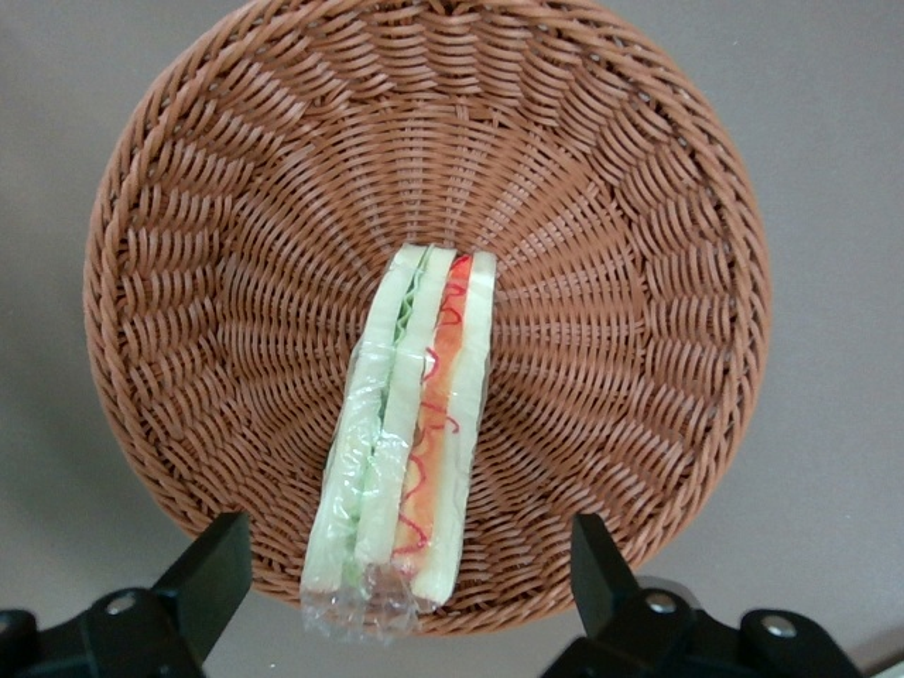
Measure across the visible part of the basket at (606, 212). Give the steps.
Physical size ≈ 29.1 cm
Edges: (85, 317), (769, 317)
Apparent size = 769 − 85 = 684 px
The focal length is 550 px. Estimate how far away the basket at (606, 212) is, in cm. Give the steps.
Distance = focal length × physical size ÷ apparent size = 550 × 29.1 ÷ 684 = 23.4 cm
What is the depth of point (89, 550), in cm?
32.9
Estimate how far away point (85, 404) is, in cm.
30.8
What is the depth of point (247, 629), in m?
0.33
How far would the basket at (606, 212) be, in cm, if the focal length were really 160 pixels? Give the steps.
Distance = focal length × physical size ÷ apparent size = 160 × 29.1 ÷ 684 = 6.8 cm
